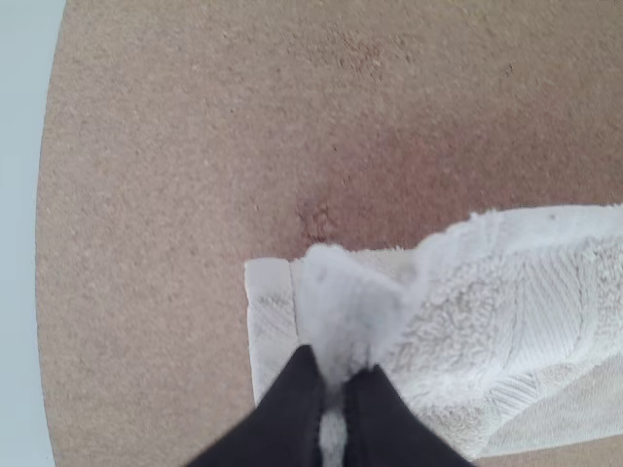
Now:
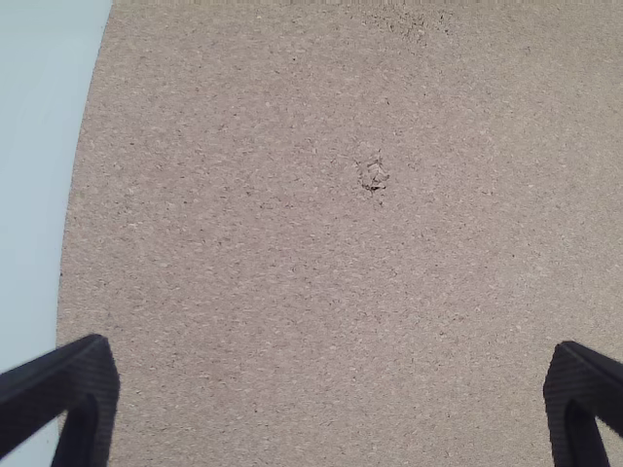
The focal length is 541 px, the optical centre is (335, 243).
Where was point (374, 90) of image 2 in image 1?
[319, 136]
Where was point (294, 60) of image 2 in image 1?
[232, 112]
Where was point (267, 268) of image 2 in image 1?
[215, 322]
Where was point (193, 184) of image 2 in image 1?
[141, 245]
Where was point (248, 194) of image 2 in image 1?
[192, 253]
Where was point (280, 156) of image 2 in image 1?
[222, 214]
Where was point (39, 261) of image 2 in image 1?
[19, 313]
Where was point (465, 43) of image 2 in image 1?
[429, 69]
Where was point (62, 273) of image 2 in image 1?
[39, 327]
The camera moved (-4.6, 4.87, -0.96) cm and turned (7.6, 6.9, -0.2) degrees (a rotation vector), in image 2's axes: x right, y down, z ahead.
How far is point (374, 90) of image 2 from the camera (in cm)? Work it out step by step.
In image 1: (319, 136)
Lens distortion: small
Without the rotation = (319, 136) rotated by (-7.6, -6.9, 0.2) degrees = (254, 208)
Parallax in x = 254 - 374 = -120 px
Pixels from centre = 254 - 335 = -81 px
Depth = (focal length · move right - pixels from centre · move ahead) / parallax = (541 · (-4.6) - (-81) · (-0.96)) / (-120) = (-2488.6 - 77.76) / (-120) = -2566.36 / (-120) = 21.4 cm
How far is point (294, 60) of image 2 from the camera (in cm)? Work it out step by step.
In image 1: (232, 112)
Lens distortion: too large to triangulate
Depth by eye ≈ 20.5 cm
